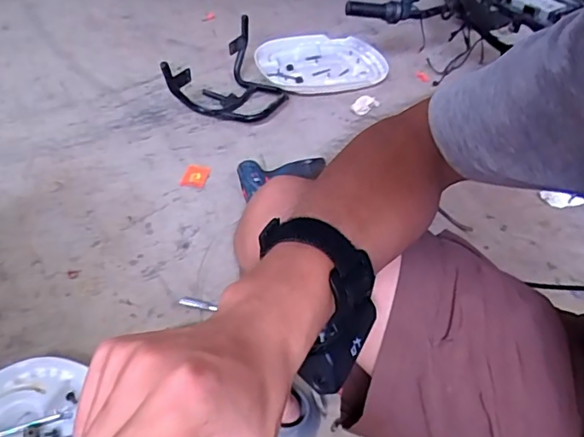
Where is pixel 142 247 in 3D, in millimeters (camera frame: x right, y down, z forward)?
(-282, 54, 963)

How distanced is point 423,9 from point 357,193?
1188 millimetres

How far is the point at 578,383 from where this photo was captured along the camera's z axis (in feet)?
1.290

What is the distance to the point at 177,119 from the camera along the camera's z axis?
4.228 feet

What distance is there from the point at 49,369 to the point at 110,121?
67.8cm

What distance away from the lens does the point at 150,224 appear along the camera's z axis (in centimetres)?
101.0

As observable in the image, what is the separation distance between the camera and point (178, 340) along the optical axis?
0.726 feet

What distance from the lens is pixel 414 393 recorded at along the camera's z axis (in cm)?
40.4

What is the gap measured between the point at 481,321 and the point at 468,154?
5.02 inches

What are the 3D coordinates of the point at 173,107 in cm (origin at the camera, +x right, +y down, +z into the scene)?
(-30.7, -29.0, 133.2)

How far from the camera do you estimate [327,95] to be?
1.383 metres

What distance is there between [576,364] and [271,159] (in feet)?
2.838

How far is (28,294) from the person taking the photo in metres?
0.869

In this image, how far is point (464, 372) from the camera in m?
0.381

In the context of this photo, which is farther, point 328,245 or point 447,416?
point 447,416

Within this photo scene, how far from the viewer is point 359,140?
15.30 inches

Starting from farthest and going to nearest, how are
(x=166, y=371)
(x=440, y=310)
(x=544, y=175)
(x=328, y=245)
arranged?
1. (x=440, y=310)
2. (x=544, y=175)
3. (x=328, y=245)
4. (x=166, y=371)

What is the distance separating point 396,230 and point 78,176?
0.928 metres

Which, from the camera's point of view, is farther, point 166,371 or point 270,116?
point 270,116

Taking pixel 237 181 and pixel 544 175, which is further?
pixel 237 181

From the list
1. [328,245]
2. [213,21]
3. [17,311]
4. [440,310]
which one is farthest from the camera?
[213,21]

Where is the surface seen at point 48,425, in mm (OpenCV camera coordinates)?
(-334, 283, 702)

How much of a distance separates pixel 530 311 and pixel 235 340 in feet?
0.897
